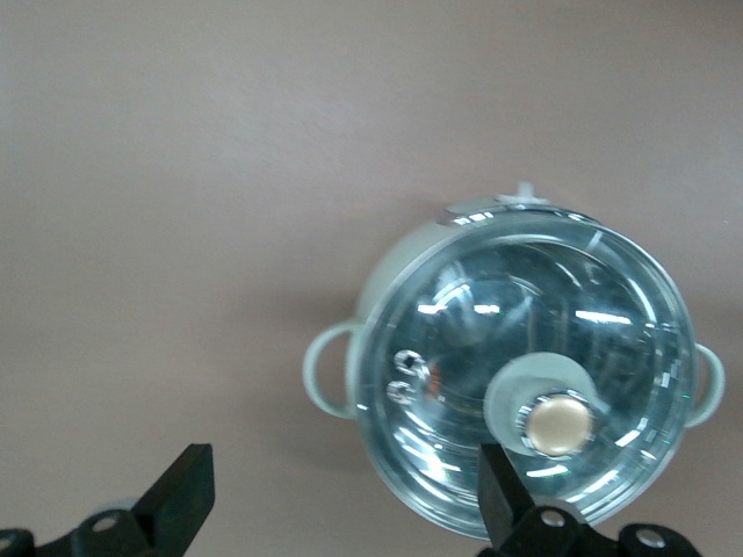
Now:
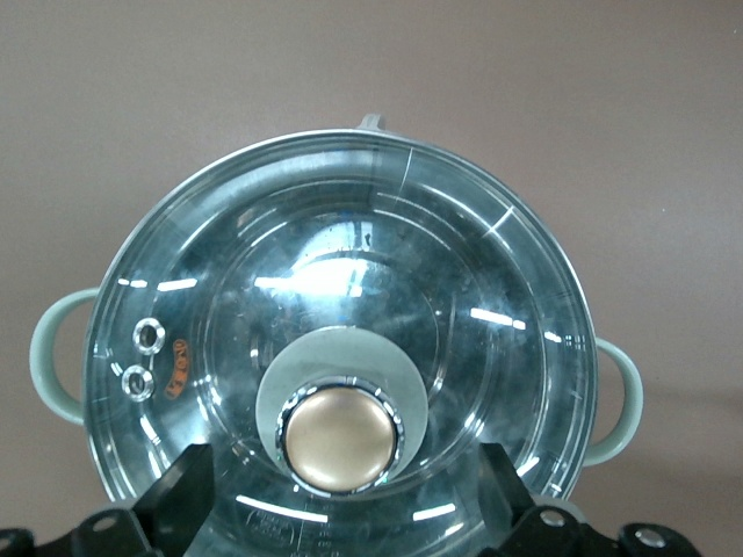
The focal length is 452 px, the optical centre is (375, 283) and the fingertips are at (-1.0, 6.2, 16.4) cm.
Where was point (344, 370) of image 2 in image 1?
[551, 382]
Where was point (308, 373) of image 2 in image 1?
[525, 384]
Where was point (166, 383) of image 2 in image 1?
[422, 391]
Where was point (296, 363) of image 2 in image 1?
[517, 379]
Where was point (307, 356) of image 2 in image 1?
[522, 374]
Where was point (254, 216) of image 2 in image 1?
[460, 271]
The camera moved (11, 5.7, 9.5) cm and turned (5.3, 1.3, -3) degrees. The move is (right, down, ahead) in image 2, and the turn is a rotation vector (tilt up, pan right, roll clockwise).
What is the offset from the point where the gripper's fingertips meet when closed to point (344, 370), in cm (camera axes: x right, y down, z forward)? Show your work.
Same point in image 1: (551, 382)
Lens distortion: small
Without the rotation = (551, 382) rotated by (-5.3, -1.3, 3) degrees = (537, 435)
Disparity in x = 537 - 344 = 193 px
Pixels from centre = 537 - 375 = 162 px
Depth = (focal length × move right - pixels from centre × move ahead) / disparity = (452 × 11 - 162 × 9.5) / 193 = (4972 - 1539) / 193 = 3433 / 193 = 17.8 cm
Right of the camera = (x - centre x) × depth / focal length = (344 - 375) × 17.8 / 452 = -1.2 cm
Down from the camera = (y - centre y) × depth / focal length = (370 - 283) × 17.8 / 452 = 3.4 cm
Offset = (right, down, depth) - fingertips = (-1.2, 3.4, 17.8) - (-1.0, 6.2, 16.4) = (-0.2, -2.8, 1.4) cm
Between the fingers? no
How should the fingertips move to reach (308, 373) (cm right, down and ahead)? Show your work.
Same point in image 1: (525, 384)
Lens distortion: small
Without the rotation = (525, 384) rotated by (-5.3, -1.3, 3) degrees = (511, 436)
Disparity in x = 511 - 308 = 203 px
Pixels from centre = 511 - 375 = 136 px
Depth = (focal length × move right - pixels from centre × move ahead) / disparity = (452 × 11 - 136 × 9.5) / 203 = (4972 - 1292) / 203 = 3680 / 203 = 18.1 cm
Right of the camera = (x - centre x) × depth / focal length = (308 - 375) × 18.1 / 452 = -2.7 cm
Down from the camera = (y - centre y) × depth / focal length = (373 - 283) × 18.1 / 452 = 3.6 cm
Offset = (right, down, depth) - fingertips = (-2.7, 3.6, 18.1) - (-1.0, 6.2, 16.4) = (-1.7, -2.6, 1.7) cm
Between the fingers? no
